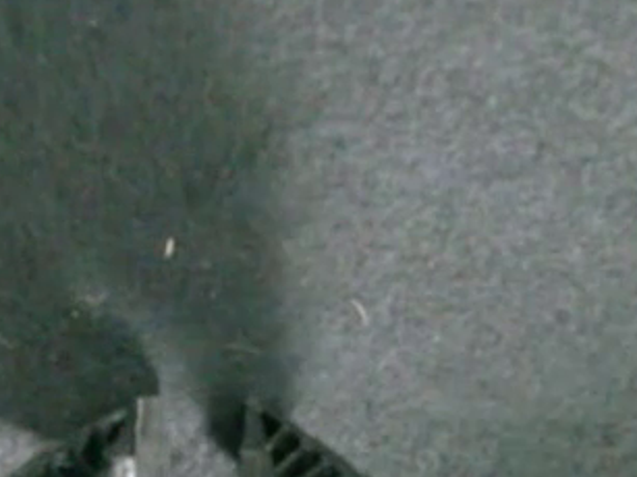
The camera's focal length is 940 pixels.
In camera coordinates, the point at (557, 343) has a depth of 12.5 cm.
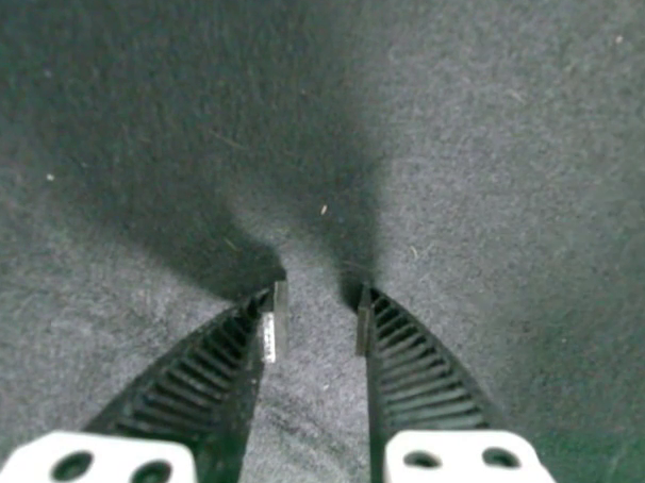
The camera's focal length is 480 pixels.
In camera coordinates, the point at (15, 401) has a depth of 12.0 cm.
